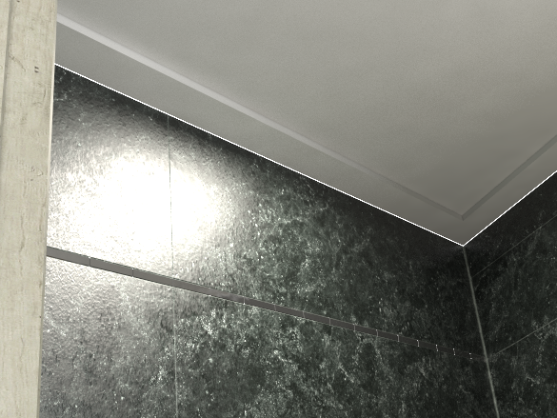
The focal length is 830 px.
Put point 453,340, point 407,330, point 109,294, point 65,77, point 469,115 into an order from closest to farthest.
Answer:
1. point 109,294
2. point 65,77
3. point 469,115
4. point 407,330
5. point 453,340

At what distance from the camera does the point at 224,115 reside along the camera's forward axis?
2981mm

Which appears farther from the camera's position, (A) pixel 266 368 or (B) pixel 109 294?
(A) pixel 266 368

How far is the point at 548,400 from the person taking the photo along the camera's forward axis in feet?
11.6

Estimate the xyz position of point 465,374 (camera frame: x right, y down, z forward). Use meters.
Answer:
(0.85, 0.77, 3.79)

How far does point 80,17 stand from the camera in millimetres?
2522

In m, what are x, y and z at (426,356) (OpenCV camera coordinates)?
(0.63, 0.64, 3.60)

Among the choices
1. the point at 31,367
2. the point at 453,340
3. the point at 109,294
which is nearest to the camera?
the point at 31,367

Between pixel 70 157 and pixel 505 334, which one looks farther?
pixel 505 334

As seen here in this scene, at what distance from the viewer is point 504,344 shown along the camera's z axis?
386 centimetres

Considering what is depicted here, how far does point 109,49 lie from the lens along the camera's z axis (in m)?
2.62

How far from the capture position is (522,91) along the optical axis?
3.03m

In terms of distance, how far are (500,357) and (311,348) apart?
49.9 inches

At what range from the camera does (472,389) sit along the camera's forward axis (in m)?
3.79

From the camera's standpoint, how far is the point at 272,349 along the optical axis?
290 centimetres

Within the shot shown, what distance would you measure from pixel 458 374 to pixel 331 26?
1.86m

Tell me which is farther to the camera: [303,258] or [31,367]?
[303,258]

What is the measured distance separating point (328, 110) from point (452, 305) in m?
1.37

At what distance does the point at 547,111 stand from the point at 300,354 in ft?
4.39

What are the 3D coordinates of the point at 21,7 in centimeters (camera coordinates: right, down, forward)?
(-32, -26, 114)

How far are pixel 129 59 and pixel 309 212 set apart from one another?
3.31 ft

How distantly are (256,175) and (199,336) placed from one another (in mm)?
739

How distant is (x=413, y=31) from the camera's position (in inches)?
105
